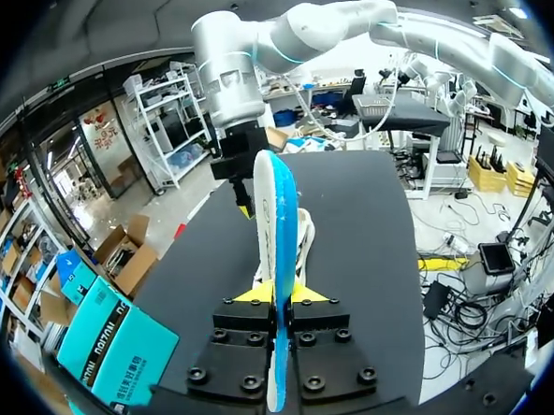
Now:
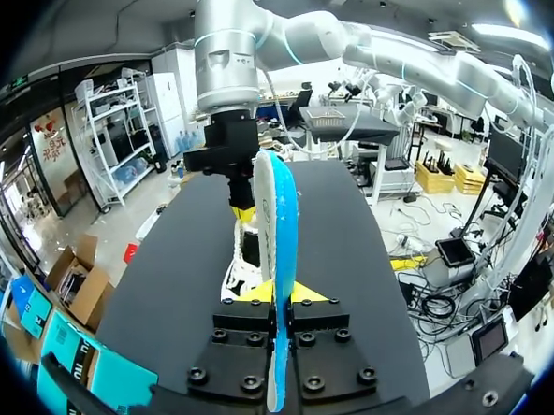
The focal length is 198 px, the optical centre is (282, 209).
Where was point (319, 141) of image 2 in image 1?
[370, 130]
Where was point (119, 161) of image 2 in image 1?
[174, 147]
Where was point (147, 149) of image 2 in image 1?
[202, 135]
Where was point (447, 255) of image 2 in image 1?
[488, 261]
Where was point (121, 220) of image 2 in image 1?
[175, 201]
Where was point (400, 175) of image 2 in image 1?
[451, 169]
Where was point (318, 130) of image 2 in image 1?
[368, 119]
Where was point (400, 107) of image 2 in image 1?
[452, 97]
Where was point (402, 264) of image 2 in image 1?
[444, 265]
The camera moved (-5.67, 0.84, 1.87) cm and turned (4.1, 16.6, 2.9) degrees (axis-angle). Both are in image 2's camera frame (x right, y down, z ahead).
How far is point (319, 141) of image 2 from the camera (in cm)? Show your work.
Match in image 1: (370, 130)
Lens distortion: too large to triangulate
Depth ≈ 138.8 cm
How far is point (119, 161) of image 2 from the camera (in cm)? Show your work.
Match in image 1: (174, 147)
Lens distortion: too large to triangulate
Depth ≈ 213.7 cm
